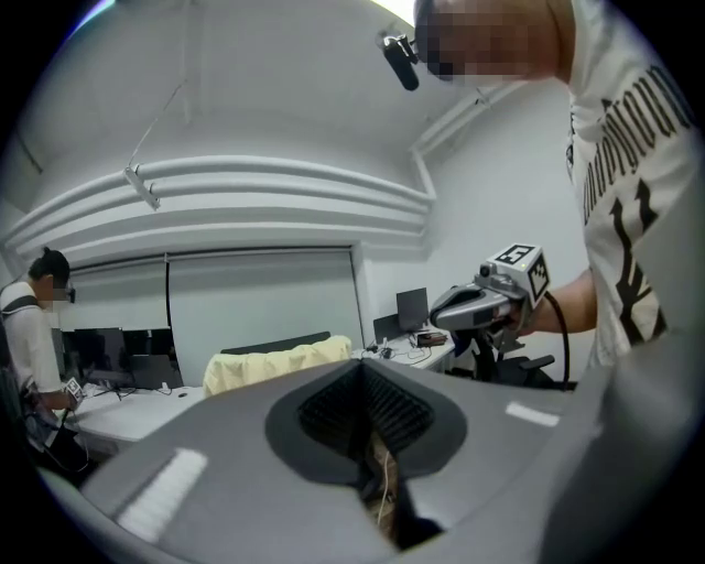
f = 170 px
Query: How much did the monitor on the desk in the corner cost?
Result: Can't tell from the photo
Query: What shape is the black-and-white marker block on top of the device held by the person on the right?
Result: It is shaped like a cube.
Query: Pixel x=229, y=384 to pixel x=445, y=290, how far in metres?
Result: 2.10 m.
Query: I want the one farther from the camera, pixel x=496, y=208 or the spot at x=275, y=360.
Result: Pixel x=496, y=208.
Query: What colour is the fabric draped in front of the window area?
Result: Pale yellow
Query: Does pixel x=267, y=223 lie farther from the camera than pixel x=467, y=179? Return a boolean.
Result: False
